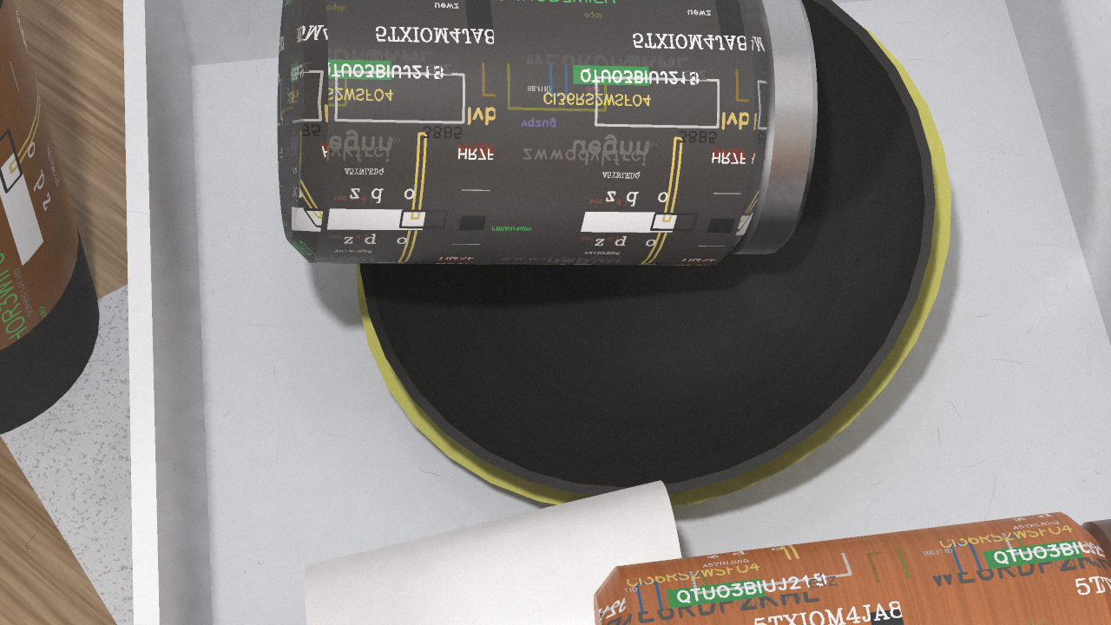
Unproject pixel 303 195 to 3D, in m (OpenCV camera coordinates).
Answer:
(-0.069, -0.032, 0.668)

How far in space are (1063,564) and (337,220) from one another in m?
0.221

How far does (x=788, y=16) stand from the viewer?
2.270 ft

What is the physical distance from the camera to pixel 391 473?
2.467 feet

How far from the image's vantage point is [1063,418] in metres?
0.760

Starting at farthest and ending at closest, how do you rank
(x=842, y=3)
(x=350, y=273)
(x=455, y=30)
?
1. (x=842, y=3)
2. (x=350, y=273)
3. (x=455, y=30)

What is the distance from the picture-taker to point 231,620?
2.371 ft

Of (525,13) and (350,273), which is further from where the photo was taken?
(350,273)

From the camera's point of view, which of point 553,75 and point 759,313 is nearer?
point 553,75

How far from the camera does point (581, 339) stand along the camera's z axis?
756 millimetres

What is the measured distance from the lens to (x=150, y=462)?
617 mm

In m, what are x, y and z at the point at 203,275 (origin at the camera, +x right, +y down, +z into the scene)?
(-0.115, -0.012, 0.798)

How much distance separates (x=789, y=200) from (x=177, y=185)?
0.193 m

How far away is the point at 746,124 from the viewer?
2.223ft

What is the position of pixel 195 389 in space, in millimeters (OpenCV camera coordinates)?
(-110, 23, 745)

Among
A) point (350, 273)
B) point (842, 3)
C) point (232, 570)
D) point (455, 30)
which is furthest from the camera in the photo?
point (842, 3)

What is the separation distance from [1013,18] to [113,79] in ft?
1.036

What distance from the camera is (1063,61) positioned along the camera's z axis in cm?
79.7

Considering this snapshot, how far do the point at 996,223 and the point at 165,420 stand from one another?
0.985ft

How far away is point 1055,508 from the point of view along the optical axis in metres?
0.741

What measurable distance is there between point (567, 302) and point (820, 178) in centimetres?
8.7
